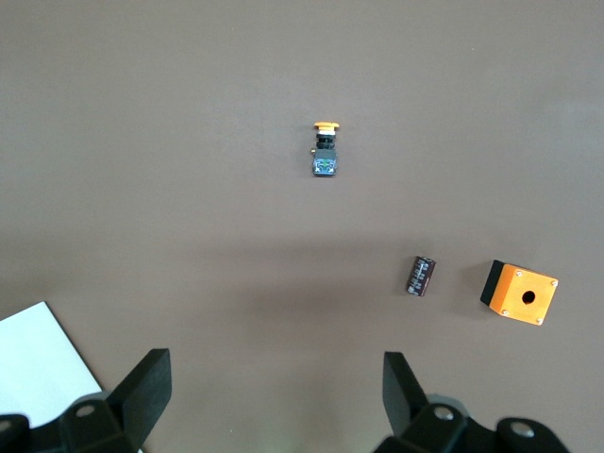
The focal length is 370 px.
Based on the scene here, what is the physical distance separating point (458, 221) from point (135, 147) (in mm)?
536

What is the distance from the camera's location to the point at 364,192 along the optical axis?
593 millimetres

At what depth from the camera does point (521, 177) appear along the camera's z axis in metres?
0.593

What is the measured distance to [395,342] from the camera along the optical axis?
63.3 centimetres

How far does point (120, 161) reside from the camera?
1.903ft

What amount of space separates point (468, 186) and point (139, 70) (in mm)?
553

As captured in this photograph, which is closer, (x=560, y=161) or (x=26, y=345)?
(x=26, y=345)

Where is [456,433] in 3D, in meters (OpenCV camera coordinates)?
(0.041, 0.055, 0.097)

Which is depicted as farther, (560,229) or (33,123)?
(560,229)

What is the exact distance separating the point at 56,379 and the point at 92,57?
505 mm

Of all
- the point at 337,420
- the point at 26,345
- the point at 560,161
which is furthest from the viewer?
the point at 337,420

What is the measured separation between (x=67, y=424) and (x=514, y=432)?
0.122 meters

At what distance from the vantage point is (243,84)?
0.565 meters

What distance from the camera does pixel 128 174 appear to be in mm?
583

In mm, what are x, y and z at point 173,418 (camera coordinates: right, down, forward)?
(-235, 341, 648)

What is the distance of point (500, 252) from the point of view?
612mm

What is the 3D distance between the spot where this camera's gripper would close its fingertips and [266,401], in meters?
0.546

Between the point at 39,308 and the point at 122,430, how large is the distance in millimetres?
620

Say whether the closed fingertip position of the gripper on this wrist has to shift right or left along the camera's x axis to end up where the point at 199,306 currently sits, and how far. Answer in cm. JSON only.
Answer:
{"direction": "left", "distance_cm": 16.7}

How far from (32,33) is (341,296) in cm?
63.2

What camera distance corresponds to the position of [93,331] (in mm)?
622

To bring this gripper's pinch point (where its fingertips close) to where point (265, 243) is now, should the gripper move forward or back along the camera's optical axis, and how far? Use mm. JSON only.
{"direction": "forward", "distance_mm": 440}

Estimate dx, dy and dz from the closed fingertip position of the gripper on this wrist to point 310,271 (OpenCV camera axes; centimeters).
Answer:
(2.2, 1.3, 44.8)

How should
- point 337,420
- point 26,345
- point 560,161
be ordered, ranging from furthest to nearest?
point 337,420 > point 560,161 > point 26,345

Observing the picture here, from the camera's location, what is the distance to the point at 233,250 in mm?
604

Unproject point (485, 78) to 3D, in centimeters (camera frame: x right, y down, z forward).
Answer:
(28.4, -23.4, 56.9)

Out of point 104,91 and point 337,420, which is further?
point 337,420
